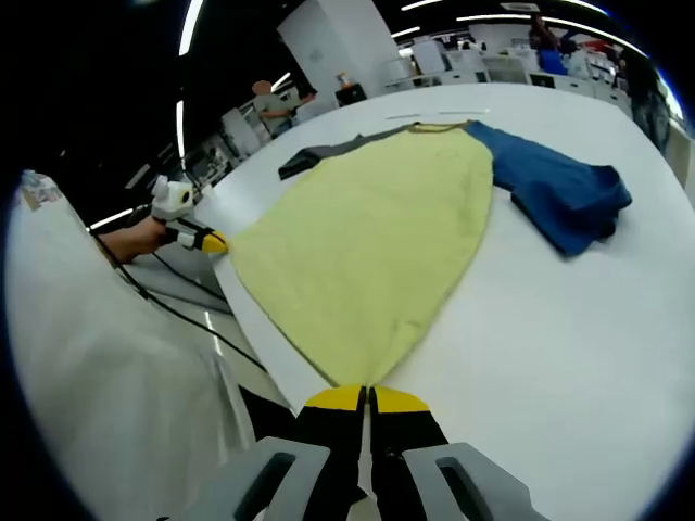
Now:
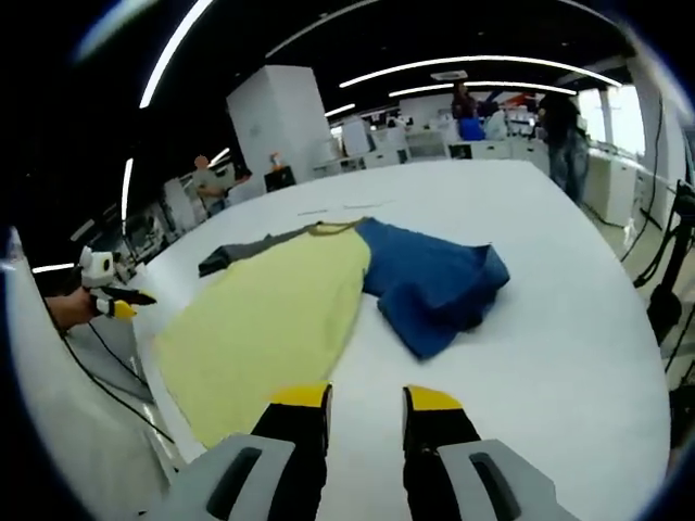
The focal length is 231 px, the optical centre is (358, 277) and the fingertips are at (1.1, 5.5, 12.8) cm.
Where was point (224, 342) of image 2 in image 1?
[325, 233]
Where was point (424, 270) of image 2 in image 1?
[548, 176]
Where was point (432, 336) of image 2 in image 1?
[574, 235]
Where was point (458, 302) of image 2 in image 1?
[595, 207]
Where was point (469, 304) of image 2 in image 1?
[603, 213]
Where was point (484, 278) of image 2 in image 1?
[618, 189]
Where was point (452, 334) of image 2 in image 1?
[589, 240]
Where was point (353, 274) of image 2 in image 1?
[478, 165]
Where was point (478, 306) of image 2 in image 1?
[610, 217]
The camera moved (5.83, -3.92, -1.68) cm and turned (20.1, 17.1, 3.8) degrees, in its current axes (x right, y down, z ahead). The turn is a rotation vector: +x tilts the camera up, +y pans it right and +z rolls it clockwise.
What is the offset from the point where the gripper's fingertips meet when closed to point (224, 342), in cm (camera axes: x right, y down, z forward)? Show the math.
Match in image 1: (325, 233)
Lens distortion: too large to triangulate
Depth ≈ 24.0 cm
Right of the camera ≈ -16.5 cm
Down from the camera ≈ 8.0 cm
Offset = (right, down, depth) − fingertips = (-16.5, 8.0, 24.0) − (1.1, 5.5, 12.8) = (-17.6, 2.5, 11.2) cm
Would closing now pinch that exact spot? no
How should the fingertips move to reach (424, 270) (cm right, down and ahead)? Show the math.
Match in image 1: (548, 176)
Lens distortion: too large to triangulate
Depth ≈ 25.6 cm
Right of the camera ≈ 7.5 cm
Down from the camera ≈ -0.8 cm
Offset = (right, down, depth) − fingertips = (7.5, -0.8, 25.6) − (1.1, 5.5, 12.8) = (6.4, -6.3, 12.8) cm
Would closing now pinch that exact spot? no
